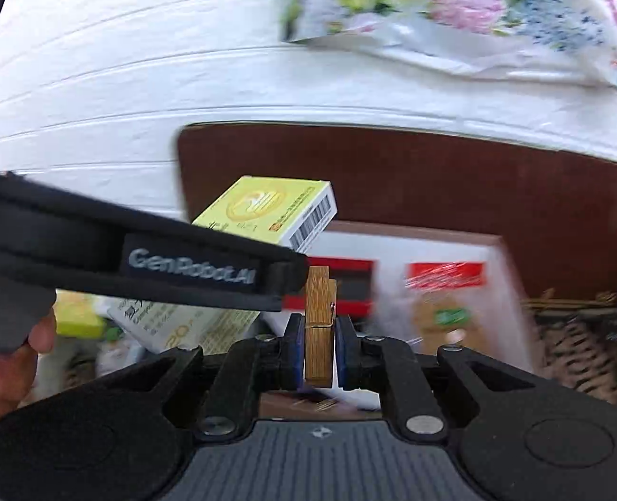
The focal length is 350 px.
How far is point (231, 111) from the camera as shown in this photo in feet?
1.368

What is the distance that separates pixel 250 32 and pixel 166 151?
20.3 cm

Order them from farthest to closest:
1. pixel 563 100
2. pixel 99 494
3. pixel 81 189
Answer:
1. pixel 81 189
2. pixel 563 100
3. pixel 99 494

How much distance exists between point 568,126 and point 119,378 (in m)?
0.491

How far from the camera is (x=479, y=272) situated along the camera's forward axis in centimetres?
41.9

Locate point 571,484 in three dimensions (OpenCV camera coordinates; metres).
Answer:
(0.040, 0.037, 0.034)

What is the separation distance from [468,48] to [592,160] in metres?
0.211

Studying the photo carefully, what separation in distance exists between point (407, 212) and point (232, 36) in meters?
0.305

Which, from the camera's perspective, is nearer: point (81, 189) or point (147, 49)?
point (147, 49)

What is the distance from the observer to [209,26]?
361 millimetres

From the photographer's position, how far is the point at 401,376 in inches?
2.89

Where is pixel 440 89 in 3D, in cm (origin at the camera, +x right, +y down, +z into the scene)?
(15.0, -18.4, 35.7)

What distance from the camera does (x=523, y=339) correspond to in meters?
0.282

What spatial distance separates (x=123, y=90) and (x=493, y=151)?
49.8 centimetres

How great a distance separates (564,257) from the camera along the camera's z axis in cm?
39.5

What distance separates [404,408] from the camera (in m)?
0.061

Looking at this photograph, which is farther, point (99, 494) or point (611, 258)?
point (611, 258)

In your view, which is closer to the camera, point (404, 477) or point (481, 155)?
point (404, 477)

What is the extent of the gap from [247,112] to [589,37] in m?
0.415

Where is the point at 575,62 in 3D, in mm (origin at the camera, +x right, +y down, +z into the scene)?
(298, -209, 271)

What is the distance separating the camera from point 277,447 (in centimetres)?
5.3

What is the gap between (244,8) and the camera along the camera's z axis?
34.5 cm

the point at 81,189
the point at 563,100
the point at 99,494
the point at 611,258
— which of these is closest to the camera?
the point at 99,494
